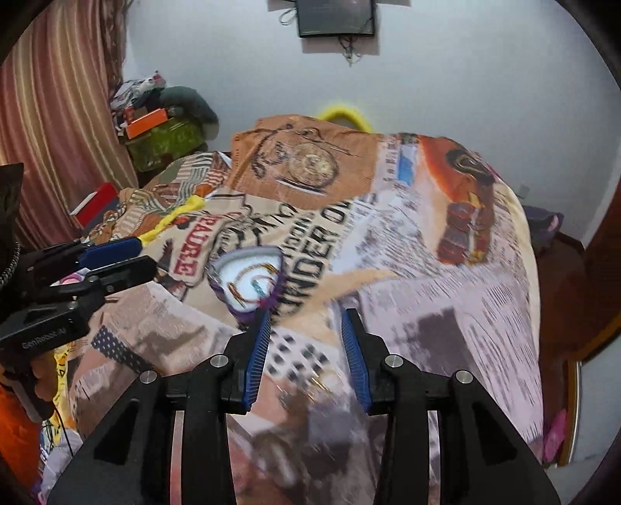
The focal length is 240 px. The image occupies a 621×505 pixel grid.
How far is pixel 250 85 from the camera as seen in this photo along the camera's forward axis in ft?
3.95

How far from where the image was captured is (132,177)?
142.7cm

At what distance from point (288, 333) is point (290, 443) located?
102 millimetres

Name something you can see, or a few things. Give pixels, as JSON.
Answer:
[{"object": "striped curtain", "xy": [51, 128]}, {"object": "dark screen", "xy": [335, 17]}]

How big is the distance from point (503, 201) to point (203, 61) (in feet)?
5.91

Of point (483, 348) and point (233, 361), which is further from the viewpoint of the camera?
point (483, 348)

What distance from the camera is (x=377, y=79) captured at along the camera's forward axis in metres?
0.96

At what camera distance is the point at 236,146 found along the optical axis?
1.933 ft

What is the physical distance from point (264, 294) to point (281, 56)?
55.29 inches

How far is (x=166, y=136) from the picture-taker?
1232 mm

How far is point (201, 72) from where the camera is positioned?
118.2cm

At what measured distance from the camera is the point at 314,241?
34.5cm

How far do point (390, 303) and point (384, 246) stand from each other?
0.09 metres

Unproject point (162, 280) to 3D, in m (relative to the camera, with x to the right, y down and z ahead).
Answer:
(-0.209, 0.035, 0.315)

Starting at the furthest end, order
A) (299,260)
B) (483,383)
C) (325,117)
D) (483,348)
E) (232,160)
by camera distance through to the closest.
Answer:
(325,117) > (232,160) > (299,260) > (483,348) > (483,383)

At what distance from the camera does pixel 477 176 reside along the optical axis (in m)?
0.45

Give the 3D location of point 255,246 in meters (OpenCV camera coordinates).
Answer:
(-0.062, -0.013, 0.311)

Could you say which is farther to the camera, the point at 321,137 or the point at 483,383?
the point at 321,137
